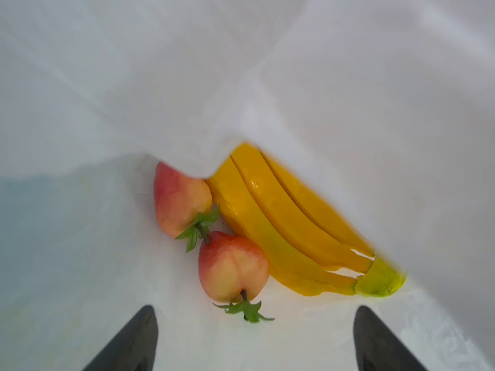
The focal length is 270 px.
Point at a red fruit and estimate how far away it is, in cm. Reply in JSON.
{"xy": [183, 195], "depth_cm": 24.9}
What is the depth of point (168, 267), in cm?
26.1
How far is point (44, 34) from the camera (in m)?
0.296
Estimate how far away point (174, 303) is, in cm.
25.3
